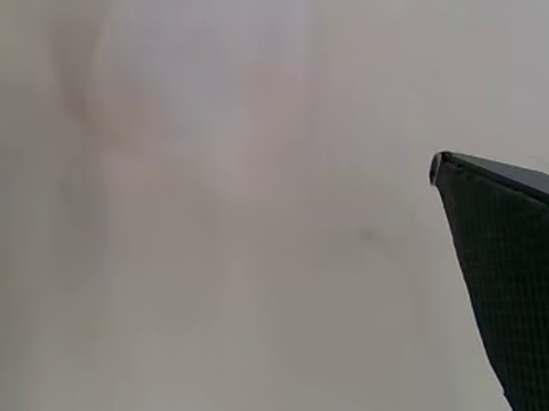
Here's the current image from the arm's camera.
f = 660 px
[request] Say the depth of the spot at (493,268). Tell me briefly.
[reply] Looking through the camera, the spot at (493,268) is about 8.9 cm away.
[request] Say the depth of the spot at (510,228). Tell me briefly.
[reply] Looking through the camera, the spot at (510,228) is about 8.3 cm away.
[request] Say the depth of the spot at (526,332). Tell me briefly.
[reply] Looking through the camera, the spot at (526,332) is about 8.3 cm away.
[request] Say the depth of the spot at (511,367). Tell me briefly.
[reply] Looking through the camera, the spot at (511,367) is about 8.7 cm away.
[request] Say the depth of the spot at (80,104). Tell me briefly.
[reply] Looking through the camera, the spot at (80,104) is about 26.8 cm away.
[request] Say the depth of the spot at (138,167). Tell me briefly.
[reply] Looking through the camera, the spot at (138,167) is about 26.0 cm away.
